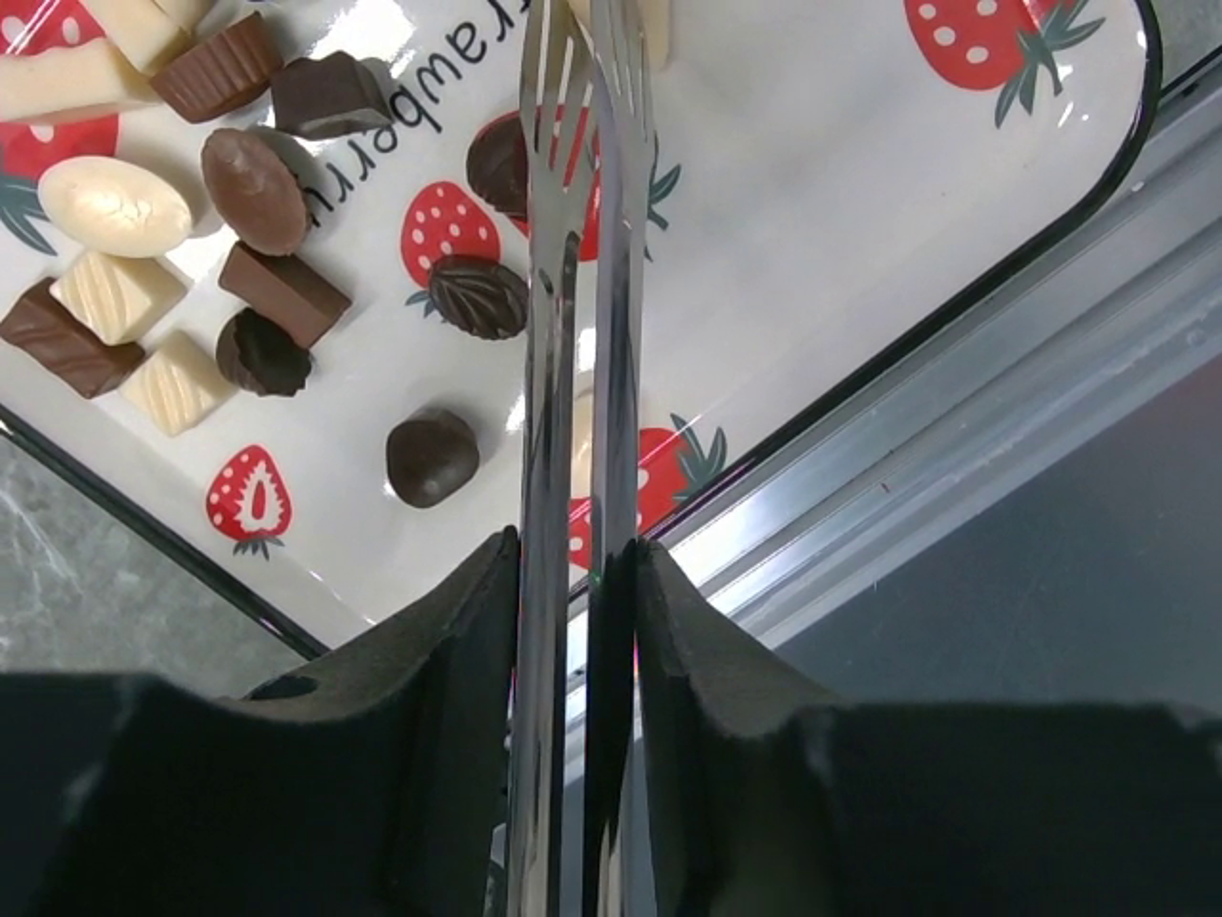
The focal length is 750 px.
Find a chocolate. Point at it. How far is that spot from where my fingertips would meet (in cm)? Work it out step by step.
Where the fingertips would meet: pixel (578, 552), depth ≈ 14.9 cm
Chocolate: pixel (430, 447), depth ≈ 25.0 cm
Forward = object depth − fingertip depth = 25.0 − 14.9 = 10.1 cm
Right of the fingertips ≈ -5.3 cm
Down from the fingertips ≈ -2.3 cm
Straight-line distance = √(forward² + right² + down²) = √(10.1² + (-5.3)² + (-2.3)²) = 11.6 cm
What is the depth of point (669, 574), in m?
0.12
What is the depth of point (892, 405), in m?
0.28
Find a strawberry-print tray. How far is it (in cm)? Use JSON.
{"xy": [867, 161], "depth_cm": 23.8}
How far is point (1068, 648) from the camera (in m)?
0.33
